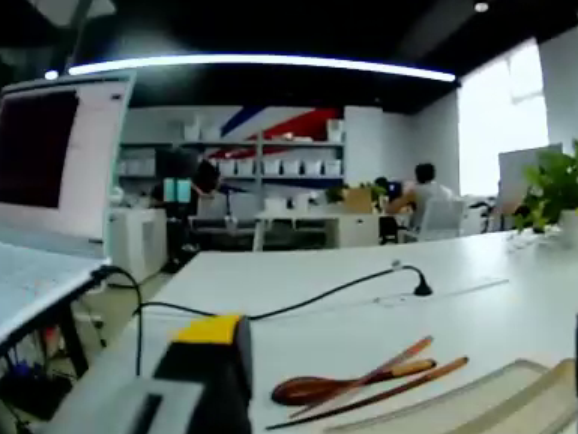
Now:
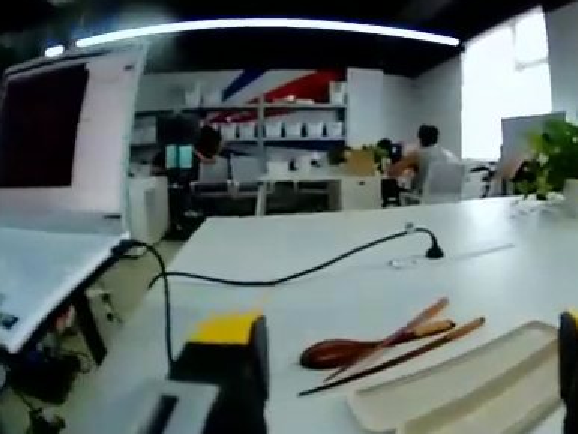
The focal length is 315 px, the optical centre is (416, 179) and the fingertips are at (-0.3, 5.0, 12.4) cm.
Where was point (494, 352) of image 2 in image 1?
[475, 391]
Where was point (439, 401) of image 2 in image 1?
out of view
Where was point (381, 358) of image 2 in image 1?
[354, 396]
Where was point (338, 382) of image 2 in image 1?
[306, 419]
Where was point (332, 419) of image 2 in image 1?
out of view
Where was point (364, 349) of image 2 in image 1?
[337, 387]
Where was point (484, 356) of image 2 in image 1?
[463, 396]
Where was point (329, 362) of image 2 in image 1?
[300, 399]
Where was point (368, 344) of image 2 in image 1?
[342, 382]
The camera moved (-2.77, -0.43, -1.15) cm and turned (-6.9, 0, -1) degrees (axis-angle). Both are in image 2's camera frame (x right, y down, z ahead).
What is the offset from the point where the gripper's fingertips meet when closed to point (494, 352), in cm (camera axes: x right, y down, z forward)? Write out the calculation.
Match in image 1: (475, 391)
Lens distortion: too large to triangulate
Estimated depth ~ 28.8 cm
Right of the camera ~ 8.2 cm
Down from the camera ~ 18.2 cm
Offset = (right, down, depth) - fingertips = (8.2, 18.2, 28.8) - (-0.3, 5.0, 12.4) = (8.5, 13.2, 16.4) cm
If I closed now, would that point be between the fingertips? no
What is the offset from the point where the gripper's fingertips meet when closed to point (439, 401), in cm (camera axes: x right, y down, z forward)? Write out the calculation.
Match in image 1: out of view, so can't triangulate
Estimated depth ~ 21.7 cm
Right of the camera ~ 1.9 cm
Down from the camera ~ 18.8 cm
Offset = (right, down, depth) - fingertips = (1.9, 18.8, 21.7) - (-0.3, 5.0, 12.4) = (2.2, 13.8, 9.3) cm
If I closed now, would that point be between the fingertips? no
